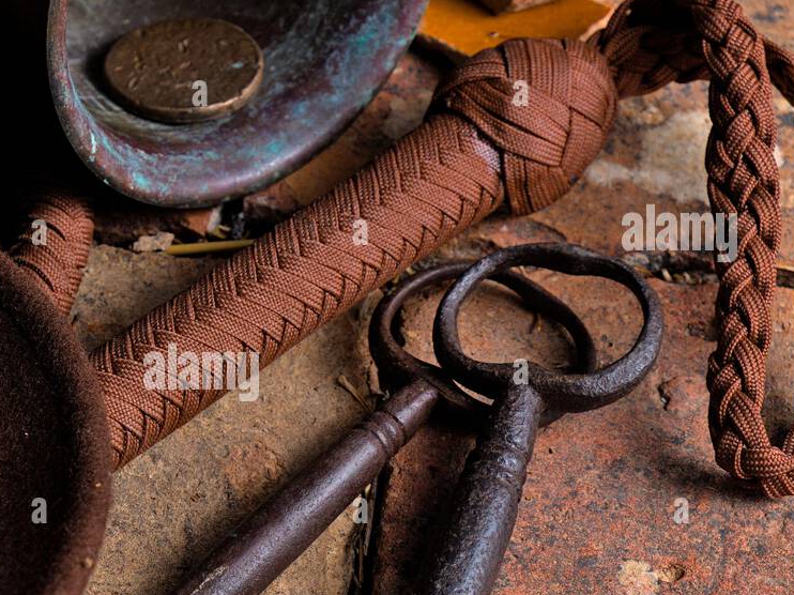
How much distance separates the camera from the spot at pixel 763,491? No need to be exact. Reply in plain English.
Looking through the camera, the spot at pixel 763,491 is about 49 cm away.
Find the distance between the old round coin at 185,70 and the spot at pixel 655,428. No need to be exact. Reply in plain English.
The straight-line distance between the old round coin at 185,70 and the spot at pixel 655,428 is 15 cm.
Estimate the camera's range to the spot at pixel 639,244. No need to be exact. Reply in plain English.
In camera coordinates, the spot at pixel 639,244 has a depth of 55 cm.
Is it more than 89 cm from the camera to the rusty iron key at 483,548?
No
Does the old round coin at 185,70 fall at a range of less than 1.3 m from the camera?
Yes
